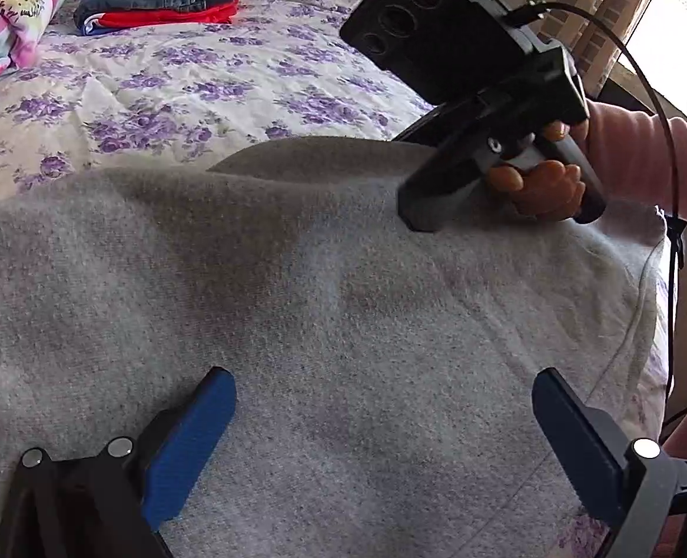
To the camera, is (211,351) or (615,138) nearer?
(211,351)

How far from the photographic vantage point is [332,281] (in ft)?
0.491

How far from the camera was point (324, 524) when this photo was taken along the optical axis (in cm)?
9.3

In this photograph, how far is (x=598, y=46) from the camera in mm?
598

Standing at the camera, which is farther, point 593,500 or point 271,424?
point 271,424

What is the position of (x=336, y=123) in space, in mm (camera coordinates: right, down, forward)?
(-8, -128, 280)

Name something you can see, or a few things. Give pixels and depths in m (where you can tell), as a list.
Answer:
- black phone (427, 15)
- grey pants (281, 309): 0.136 m
- bed (162, 85): 0.254 m
- cable (665, 120)

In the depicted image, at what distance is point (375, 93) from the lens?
1.143ft

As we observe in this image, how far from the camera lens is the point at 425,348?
0.488ft

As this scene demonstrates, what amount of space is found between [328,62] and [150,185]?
335 millimetres

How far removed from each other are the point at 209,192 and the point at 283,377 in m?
0.082

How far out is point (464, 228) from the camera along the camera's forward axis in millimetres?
195

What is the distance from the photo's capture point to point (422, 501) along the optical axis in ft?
0.351

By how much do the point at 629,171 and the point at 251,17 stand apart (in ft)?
1.859

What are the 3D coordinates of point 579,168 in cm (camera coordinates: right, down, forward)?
(14.4, -6.9, 18.1)

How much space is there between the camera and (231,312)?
129 millimetres

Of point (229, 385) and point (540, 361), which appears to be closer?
point (229, 385)

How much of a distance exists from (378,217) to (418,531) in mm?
137
